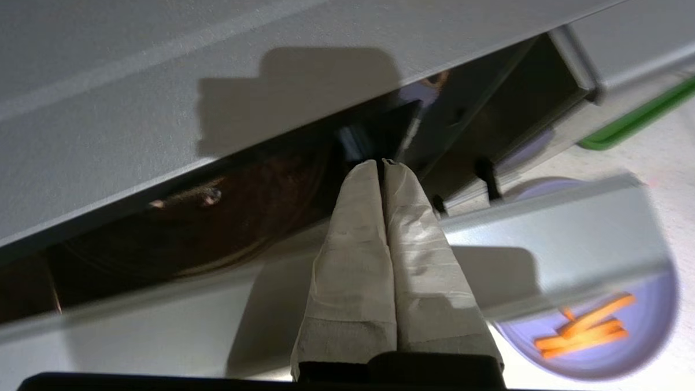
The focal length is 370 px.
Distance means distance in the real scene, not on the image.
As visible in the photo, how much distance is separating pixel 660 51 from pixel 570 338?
1.109 ft

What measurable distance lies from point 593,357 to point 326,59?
0.407m

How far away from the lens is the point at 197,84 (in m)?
0.121

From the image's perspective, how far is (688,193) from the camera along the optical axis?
40.8 cm

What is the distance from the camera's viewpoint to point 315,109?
11.5cm

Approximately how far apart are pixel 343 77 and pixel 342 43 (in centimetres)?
1.1

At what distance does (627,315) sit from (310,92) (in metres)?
0.423

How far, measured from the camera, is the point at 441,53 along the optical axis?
0.115 metres

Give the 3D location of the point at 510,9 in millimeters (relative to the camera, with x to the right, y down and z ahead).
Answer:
(51, -58, 117)

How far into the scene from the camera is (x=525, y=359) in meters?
0.362

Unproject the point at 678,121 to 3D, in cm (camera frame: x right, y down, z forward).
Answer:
(37.0, -8.2, 41.9)

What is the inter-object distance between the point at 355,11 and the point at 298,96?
3.3 centimetres

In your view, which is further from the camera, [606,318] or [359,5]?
[606,318]

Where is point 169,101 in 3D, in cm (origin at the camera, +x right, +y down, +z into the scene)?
(-5.9, -3.1, 12.2)

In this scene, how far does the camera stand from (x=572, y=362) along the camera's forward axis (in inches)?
14.44

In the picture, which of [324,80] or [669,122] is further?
[669,122]

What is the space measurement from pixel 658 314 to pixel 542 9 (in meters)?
0.399

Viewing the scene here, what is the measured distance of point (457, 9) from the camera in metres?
0.117

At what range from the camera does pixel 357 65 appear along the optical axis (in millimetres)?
117

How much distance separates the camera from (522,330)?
14.53 inches

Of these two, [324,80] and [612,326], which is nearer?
[324,80]
